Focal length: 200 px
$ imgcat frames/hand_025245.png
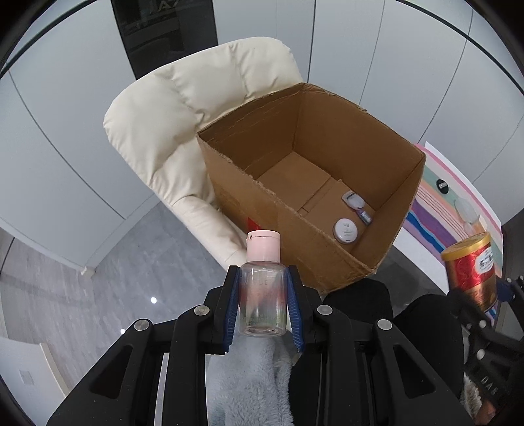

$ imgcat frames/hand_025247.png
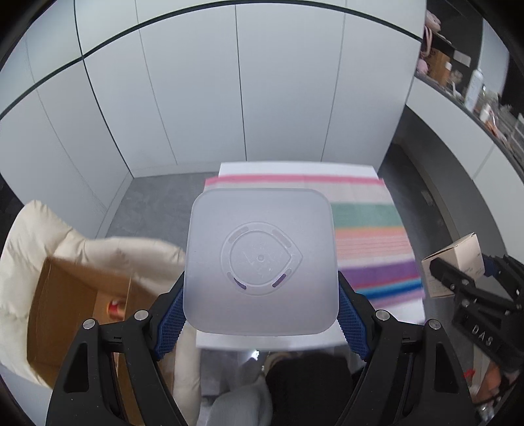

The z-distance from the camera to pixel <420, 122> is 117.5 cm.
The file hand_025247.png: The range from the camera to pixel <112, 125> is 91.4 cm.
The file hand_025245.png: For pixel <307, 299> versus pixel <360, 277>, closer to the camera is pixel <307, 299>.
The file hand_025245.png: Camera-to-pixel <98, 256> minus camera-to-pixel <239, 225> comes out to 37.7 cm.
